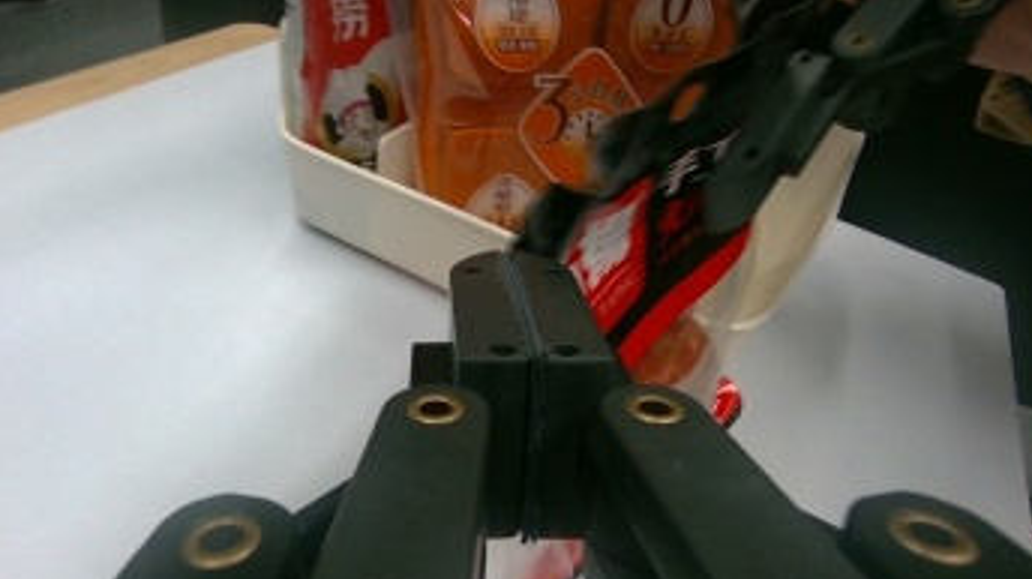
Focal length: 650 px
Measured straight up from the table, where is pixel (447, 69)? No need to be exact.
Its height is 93 mm.
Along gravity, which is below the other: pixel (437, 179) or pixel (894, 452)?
Pixel (894, 452) is lower.
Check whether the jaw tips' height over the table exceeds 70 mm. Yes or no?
Yes.
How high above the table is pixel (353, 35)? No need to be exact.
Its height is 96 mm.
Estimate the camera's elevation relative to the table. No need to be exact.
It's 194 mm up.
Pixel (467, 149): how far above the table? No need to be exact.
Its height is 64 mm.
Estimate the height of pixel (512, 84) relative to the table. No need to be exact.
It's 91 mm up.
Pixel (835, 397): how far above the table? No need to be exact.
Its height is 0 mm.
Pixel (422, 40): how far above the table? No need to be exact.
Its height is 100 mm.
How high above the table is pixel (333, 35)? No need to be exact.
It's 96 mm up.
